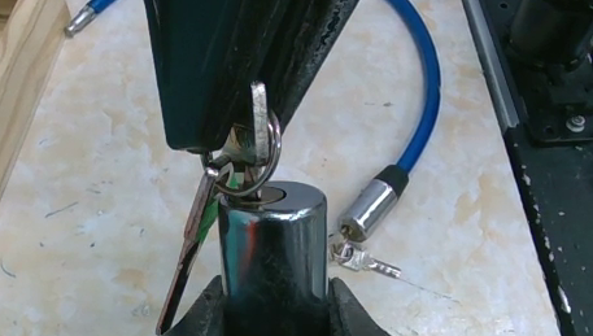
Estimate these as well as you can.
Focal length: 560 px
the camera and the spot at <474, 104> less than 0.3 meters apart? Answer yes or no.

no

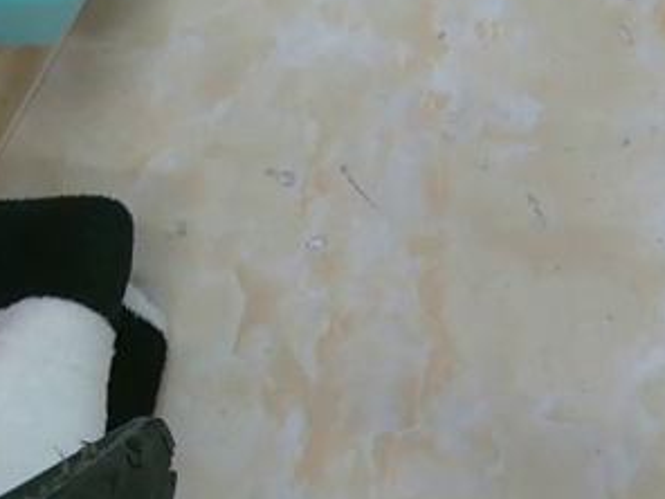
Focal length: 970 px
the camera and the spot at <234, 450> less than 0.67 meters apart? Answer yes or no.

yes

